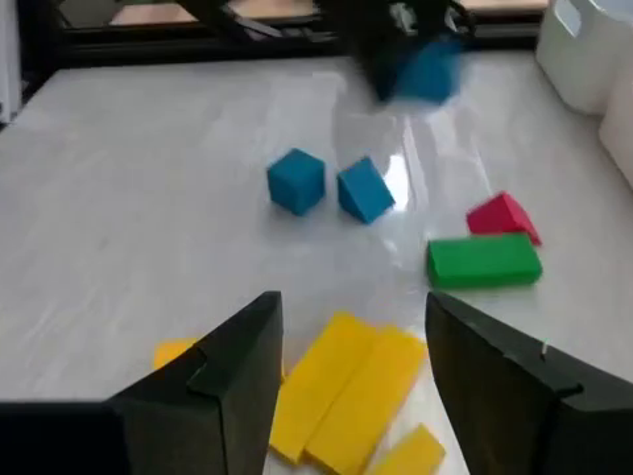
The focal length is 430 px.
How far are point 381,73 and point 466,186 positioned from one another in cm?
13.7

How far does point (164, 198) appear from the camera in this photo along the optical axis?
1.063 feet

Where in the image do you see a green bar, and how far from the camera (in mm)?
(485,259), 248 mm

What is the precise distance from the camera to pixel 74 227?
30.7 cm

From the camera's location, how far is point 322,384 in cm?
20.3

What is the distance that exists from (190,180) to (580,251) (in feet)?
0.917

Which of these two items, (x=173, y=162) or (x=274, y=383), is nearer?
(x=274, y=383)

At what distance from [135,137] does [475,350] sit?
0.379m

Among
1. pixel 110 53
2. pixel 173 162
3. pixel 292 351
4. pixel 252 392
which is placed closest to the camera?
pixel 252 392

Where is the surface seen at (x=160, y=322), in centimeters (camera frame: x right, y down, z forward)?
(-9.2, 5.0, 24.7)

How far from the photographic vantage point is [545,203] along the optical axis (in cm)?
29.6

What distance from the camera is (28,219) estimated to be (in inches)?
12.46

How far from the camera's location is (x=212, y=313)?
249mm

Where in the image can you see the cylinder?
(426, 73)

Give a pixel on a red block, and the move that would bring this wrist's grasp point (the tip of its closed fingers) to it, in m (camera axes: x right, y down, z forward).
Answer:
(500, 215), offset (0.106, -0.032, 0.158)

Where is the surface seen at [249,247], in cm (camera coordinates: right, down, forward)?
(-4.5, 0.7, 28.3)

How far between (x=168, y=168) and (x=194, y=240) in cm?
9.3

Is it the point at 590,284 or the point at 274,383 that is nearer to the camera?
the point at 274,383

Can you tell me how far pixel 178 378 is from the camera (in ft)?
0.203

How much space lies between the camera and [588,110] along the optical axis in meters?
0.354
